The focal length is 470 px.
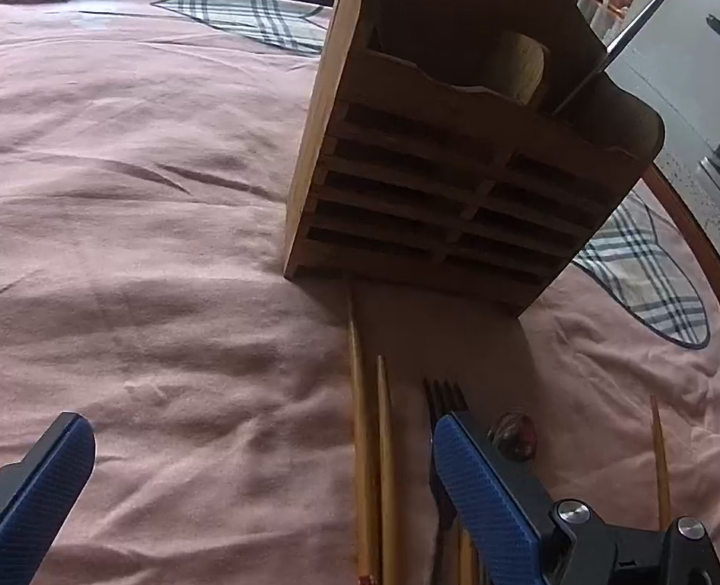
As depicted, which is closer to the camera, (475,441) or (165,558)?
(475,441)

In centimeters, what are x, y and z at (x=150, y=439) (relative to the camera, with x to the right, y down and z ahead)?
(-7.3, 5.4, 15.1)

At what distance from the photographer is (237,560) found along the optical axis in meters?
0.137

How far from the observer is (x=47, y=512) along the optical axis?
0.072m

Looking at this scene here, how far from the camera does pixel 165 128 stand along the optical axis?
0.839 ft

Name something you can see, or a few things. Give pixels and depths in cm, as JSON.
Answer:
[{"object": "dark fork", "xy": [443, 397], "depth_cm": 20.9}, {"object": "wooden utensil holder", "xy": [466, 168], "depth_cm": 18.0}, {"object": "spoon", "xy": [515, 435], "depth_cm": 19.0}]

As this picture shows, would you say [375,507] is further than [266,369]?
No

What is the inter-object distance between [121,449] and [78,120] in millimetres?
207

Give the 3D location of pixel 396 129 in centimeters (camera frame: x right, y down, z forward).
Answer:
(1.5, -5.9, 16.4)

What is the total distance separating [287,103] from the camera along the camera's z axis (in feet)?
1.026

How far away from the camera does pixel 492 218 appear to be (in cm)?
20.5

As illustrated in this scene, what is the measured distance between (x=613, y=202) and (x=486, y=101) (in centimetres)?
9.0

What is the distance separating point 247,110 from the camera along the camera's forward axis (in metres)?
0.292

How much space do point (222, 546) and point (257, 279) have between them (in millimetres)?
119

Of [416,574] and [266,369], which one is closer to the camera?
[416,574]

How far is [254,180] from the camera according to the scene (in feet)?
0.833

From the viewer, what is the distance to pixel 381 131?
0.540ft

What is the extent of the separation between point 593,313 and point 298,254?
0.206 metres
